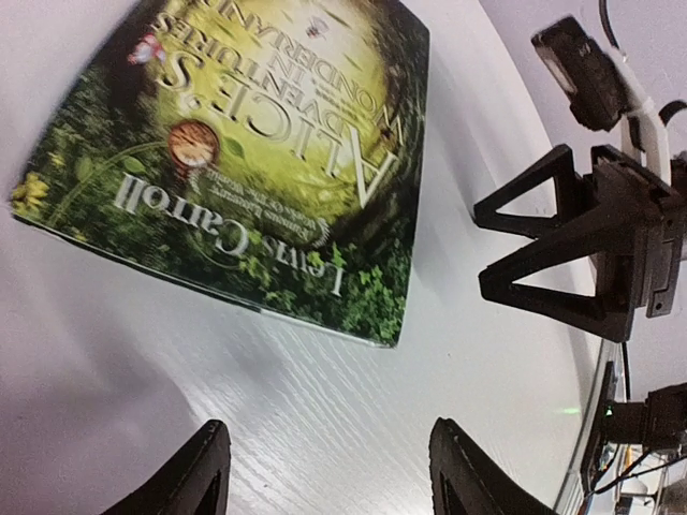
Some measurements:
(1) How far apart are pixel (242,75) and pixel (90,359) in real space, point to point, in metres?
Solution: 0.110 metres.
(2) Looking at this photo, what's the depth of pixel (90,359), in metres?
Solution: 0.089 metres.
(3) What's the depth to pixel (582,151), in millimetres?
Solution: 401 millimetres.
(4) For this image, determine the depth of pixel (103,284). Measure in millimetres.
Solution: 95 millimetres.
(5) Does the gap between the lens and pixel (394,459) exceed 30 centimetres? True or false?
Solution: False.
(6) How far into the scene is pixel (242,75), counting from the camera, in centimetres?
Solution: 12.2 centimetres.
